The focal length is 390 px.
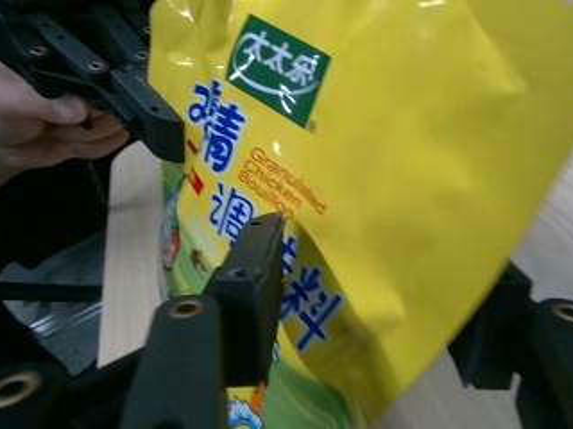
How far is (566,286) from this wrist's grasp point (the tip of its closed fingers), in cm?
12.5

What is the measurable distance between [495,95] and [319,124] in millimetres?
47

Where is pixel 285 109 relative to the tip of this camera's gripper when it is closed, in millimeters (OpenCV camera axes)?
(-18, -37, 2)

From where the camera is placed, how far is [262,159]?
123 millimetres

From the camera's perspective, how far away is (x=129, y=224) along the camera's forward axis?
1.103 ft

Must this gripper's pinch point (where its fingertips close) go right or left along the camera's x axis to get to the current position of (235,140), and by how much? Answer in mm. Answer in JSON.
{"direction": "left", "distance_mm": 34}

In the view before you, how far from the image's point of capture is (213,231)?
0.462 feet

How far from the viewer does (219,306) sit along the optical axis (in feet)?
0.229

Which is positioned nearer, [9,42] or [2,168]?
[9,42]

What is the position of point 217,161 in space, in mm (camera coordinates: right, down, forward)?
(-24, -19, 139)

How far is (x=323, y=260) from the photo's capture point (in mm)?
107

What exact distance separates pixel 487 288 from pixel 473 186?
0.80 inches

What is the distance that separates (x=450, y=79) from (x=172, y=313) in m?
0.067

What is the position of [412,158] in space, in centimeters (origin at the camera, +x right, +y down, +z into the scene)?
(2.7, -1.2, 8.2)

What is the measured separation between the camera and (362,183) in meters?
0.094

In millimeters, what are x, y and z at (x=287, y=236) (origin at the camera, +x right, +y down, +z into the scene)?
(0, 6, 111)

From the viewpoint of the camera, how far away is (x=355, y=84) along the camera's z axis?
3.65 inches

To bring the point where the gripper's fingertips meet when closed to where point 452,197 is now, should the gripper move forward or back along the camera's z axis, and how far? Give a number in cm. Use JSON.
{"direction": "back", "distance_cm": 3.5}

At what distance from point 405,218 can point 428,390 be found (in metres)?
0.113

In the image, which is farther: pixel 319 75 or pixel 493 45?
pixel 319 75

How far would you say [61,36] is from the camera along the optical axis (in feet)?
0.587

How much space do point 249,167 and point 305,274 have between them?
3.9cm

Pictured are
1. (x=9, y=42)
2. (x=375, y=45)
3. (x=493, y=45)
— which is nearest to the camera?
(x=493, y=45)

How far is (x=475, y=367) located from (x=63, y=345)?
56.66 inches

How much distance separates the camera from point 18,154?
232 mm

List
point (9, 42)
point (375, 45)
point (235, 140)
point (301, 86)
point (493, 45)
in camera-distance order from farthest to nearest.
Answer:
point (9, 42)
point (235, 140)
point (301, 86)
point (375, 45)
point (493, 45)
